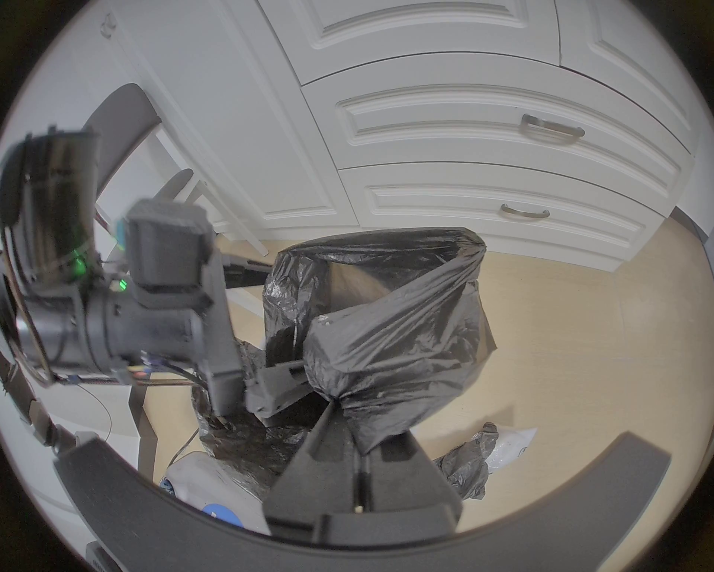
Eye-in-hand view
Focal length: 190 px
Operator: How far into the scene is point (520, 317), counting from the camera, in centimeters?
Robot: around 36.2 cm
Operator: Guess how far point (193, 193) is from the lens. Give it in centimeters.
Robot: around 42.6 cm
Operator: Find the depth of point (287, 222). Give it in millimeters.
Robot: around 610 mm
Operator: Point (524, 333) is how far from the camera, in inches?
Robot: around 13.5 in
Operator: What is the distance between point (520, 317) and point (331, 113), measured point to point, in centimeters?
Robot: around 57.6 cm
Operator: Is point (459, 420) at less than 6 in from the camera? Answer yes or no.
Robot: no
